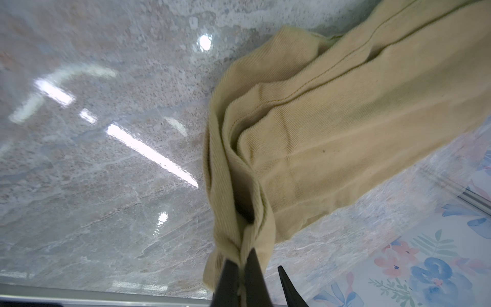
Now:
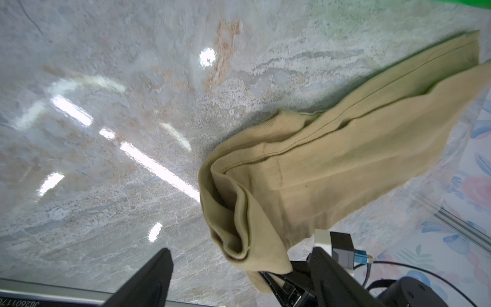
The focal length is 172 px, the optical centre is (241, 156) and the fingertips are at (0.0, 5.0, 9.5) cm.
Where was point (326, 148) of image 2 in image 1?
[350, 93]
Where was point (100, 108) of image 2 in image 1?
out of view
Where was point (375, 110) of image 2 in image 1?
[419, 29]
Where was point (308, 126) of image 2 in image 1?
[324, 54]
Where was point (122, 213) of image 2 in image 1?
[52, 186]
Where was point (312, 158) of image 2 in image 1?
[331, 109]
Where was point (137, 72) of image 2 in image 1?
out of view
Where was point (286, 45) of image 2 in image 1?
out of view
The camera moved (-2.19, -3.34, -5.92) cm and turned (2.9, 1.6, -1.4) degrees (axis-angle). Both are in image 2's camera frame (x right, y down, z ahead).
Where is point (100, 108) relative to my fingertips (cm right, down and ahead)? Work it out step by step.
In image 1: out of view, so can't triangulate
Depth ≈ 13.4 cm
Right of the camera ≈ -11.0 cm
Down from the camera ≈ -3.5 cm
From the fingertips = (right, down, depth) − fingertips = (-11.0, -3.5, 13.4) − (0.0, 5.0, 9.5) = (-11.0, -8.5, 3.9) cm
Between the fingers? no
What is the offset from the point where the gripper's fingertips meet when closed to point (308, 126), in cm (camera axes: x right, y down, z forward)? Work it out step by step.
In image 1: (324, 54)
Lens distortion: small
With the camera's turn undone = (324, 54) rotated by (-2.9, -1.6, 1.4) degrees = (318, 69)
Disparity in y = 69 − 126 = -57 px
Pixels from centre = 69 − 156 = -87 px
Depth = (focal length × move down − pixels from centre × move ahead) ÷ disparity = (172 × (-3.34) − (-87) × (-5.92)) ÷ (-57) = (-574.48 − 515.04) ÷ (-57) = -1089.52 ÷ (-57) = 19.1 cm
Right of the camera = (x − centre x) × depth ÷ focal length = (308 − 241) × 19.1 ÷ 172 = 7.4 cm
Down from the camera = (y − centre y) × depth ÷ focal length = (126 − 156) × 19.1 ÷ 172 = -3.3 cm
From the fingertips = (right, down, depth) − fingertips = (7.4, -3.3, 19.1) − (0.0, 5.0, 9.5) = (7.4, -8.3, 9.6) cm
Between the fingers? no
